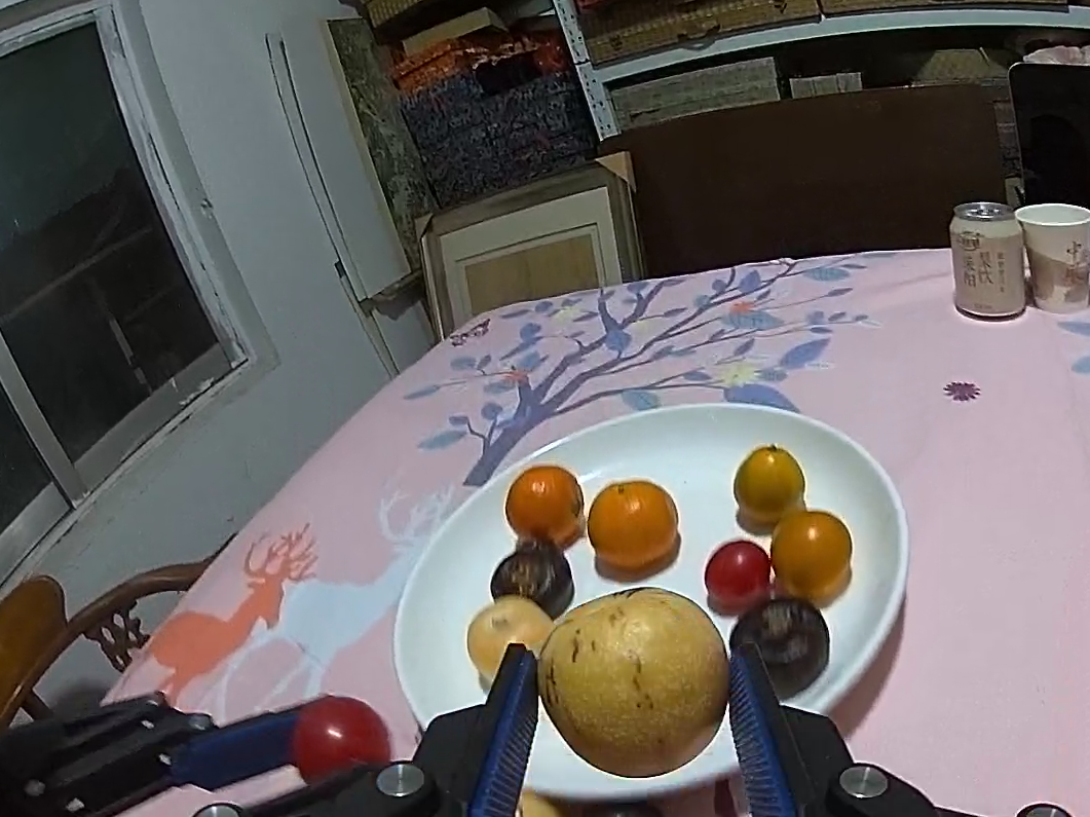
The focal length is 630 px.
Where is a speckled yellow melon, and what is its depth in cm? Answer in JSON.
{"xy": [634, 694], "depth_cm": 10.7}
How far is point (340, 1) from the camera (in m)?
1.230
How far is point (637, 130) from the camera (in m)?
1.279
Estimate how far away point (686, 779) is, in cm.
20.0
